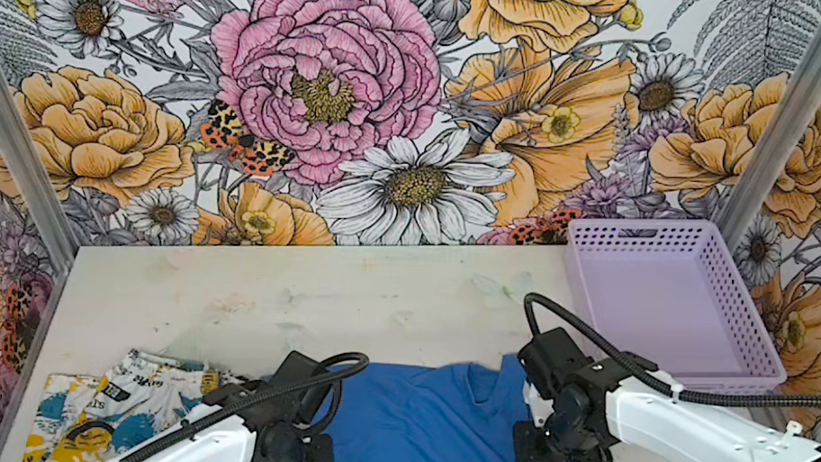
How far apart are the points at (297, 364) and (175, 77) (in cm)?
53.5
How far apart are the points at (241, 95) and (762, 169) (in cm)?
84.7
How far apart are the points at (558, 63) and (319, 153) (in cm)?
39.2
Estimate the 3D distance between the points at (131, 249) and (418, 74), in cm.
61.3
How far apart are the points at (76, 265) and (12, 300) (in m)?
0.152
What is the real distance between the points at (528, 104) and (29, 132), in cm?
78.5
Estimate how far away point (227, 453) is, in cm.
59.5
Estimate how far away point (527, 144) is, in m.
1.109
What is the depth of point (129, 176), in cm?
115.3
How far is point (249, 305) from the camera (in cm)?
115.6
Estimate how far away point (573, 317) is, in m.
0.683
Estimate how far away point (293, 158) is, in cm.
113.0
